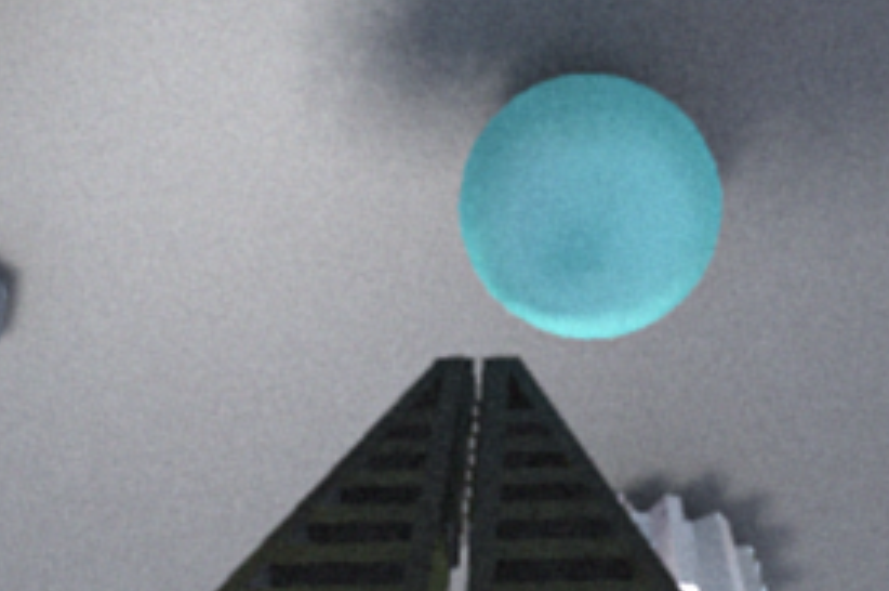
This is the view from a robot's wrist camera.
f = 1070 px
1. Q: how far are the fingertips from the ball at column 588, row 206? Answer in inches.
About 1.0 in
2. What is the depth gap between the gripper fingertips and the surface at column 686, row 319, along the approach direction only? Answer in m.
About 0.049 m
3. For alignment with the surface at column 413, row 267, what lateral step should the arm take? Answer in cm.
Left: 1.5 cm
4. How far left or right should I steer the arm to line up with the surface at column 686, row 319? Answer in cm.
Right: 3.4 cm
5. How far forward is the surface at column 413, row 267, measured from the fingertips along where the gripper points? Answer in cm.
About 4.8 cm
